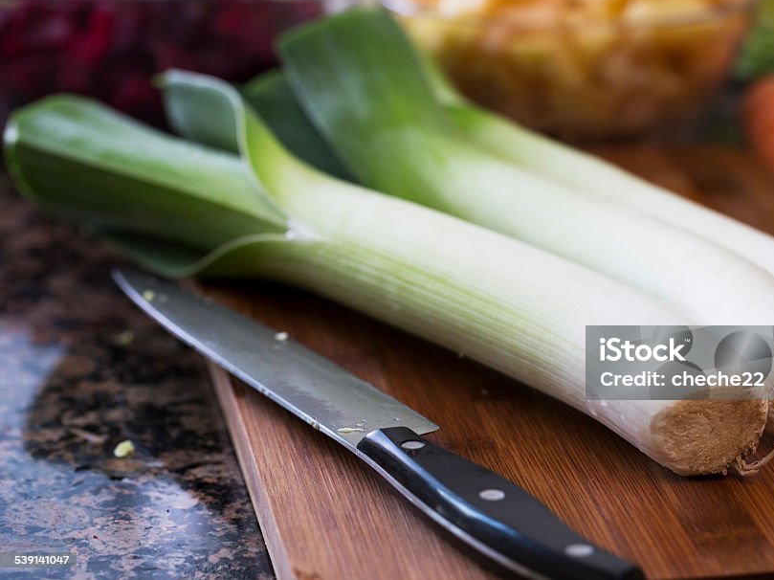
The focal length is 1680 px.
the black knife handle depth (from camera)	53 cm.
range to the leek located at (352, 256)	64 cm.
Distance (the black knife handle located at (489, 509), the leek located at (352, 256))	14 cm.
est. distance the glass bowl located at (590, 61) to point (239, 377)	25 cm.
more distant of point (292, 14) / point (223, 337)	Point (292, 14).
